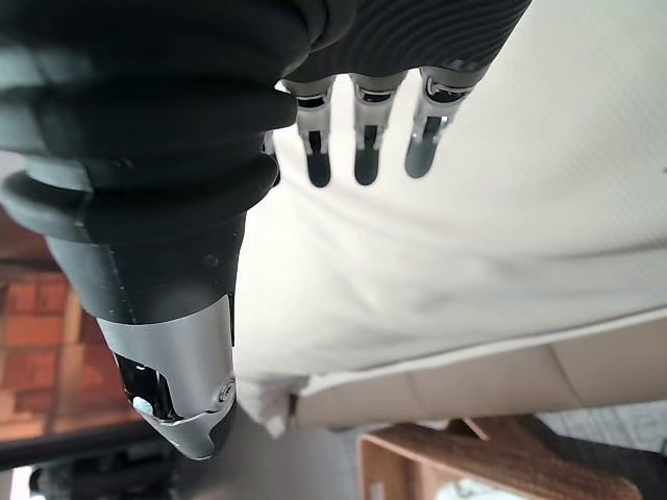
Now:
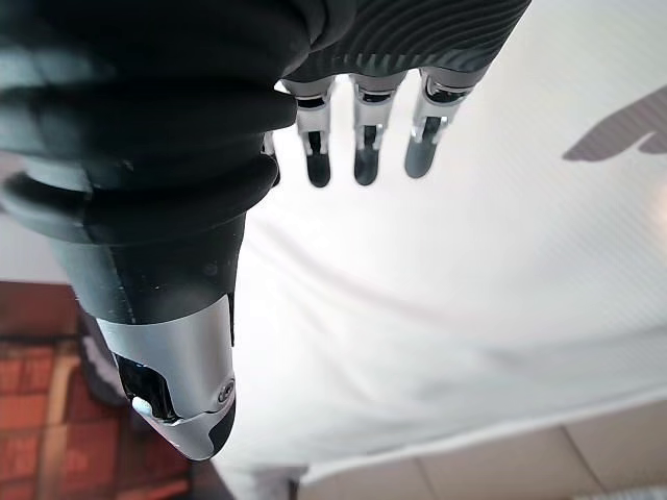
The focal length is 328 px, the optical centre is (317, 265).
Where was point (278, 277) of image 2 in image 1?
[290, 196]
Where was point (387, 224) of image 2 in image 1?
[405, 133]
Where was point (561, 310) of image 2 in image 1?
[567, 216]
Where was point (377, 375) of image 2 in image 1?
[382, 287]
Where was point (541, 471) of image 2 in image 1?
[524, 384]
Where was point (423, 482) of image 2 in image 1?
[413, 395]
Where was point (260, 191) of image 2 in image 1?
on the gripper
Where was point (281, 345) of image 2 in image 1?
[291, 262]
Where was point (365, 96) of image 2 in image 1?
on the gripper
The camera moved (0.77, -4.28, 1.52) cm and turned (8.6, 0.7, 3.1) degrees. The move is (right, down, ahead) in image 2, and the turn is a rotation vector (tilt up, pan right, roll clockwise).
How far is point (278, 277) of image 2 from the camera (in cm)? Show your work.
Match in image 1: (290, 196)
Lens distortion: small
Corrected for the turn = (290, 196) rotated by (-8.6, -0.7, -3.1) degrees = (284, 248)
Parallax in y = 248 − 277 = -29 px
Pixels from centre = 248 − 265 = -17 px
Depth = (focal length × move down − pixels from centre × move ahead) ÷ parallax = (328 × (-4.28) − (-17) × 1.52) ÷ (-29) = (-1403.84 − (-25.84)) ÷ (-29) = -1378 ÷ (-29) = 47.5 cm
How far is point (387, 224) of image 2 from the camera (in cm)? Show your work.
Match in image 1: (405, 133)
Lens distortion: small
Corrected for the turn = (405, 133) rotated by (-8.6, -0.7, -3.1) degrees = (391, 183)
Parallax in y = 183 − 224 = -41 px
Pixels from centre = 183 − 265 = -82 px
Depth = (focal length × move down − pixels from centre × move ahead) ÷ parallax = (328 × (-4.28) − (-82) × 1.52) ÷ (-41) = (-1403.84 − (-124.64)) ÷ (-41) = -1279.2 ÷ (-41) = 31.2 cm
